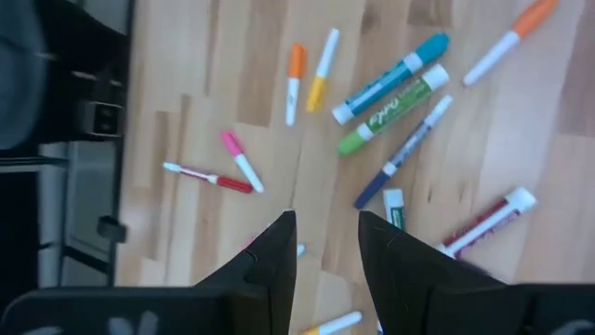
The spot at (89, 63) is 0.038m above the table.
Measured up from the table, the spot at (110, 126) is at 0.023m.
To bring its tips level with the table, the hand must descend 0.206m.
